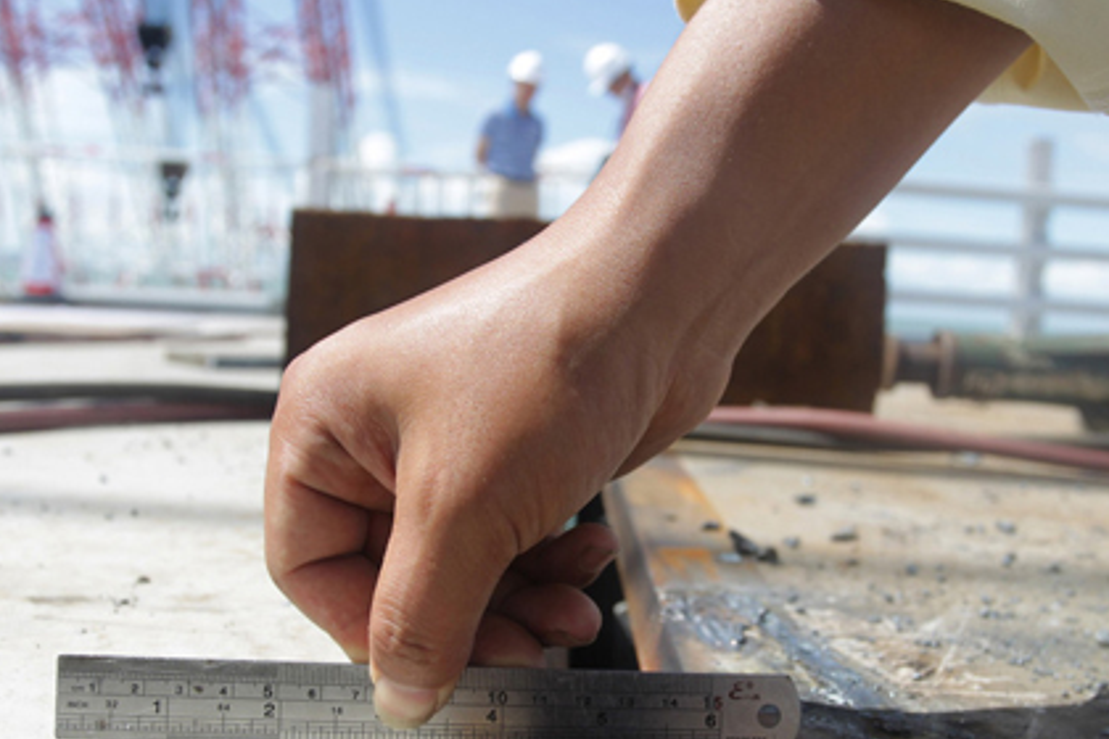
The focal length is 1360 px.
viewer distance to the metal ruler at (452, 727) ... 12.5 inches
